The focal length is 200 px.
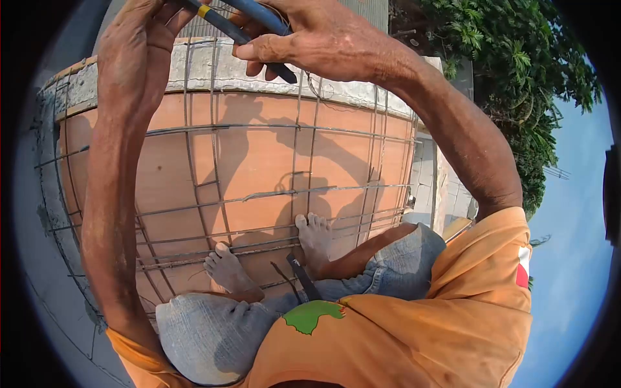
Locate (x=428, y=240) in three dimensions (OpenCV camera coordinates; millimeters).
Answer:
(150, 62, 232)

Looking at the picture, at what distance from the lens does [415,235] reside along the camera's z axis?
229mm

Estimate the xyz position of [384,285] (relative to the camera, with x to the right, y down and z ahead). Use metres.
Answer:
(0.092, 0.124, 0.238)

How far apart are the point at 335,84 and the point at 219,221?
0.431 m

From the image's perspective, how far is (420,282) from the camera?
20.5 cm

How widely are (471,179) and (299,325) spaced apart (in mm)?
256

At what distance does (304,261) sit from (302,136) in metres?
0.362

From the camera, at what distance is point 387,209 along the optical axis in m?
0.715

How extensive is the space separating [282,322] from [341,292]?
142 millimetres

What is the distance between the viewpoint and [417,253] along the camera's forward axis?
217mm

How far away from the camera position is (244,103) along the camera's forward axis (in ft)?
1.208

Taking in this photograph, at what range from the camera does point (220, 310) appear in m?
0.157

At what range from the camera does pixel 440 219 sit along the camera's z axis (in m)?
0.999

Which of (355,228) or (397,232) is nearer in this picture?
(397,232)

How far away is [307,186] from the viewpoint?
1.671ft

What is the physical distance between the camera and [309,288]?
40.9 centimetres

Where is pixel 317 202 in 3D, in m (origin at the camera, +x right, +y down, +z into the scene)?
(0.002, 0.022, 0.546)

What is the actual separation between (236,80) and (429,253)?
1.448ft

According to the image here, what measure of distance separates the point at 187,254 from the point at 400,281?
1.496 ft
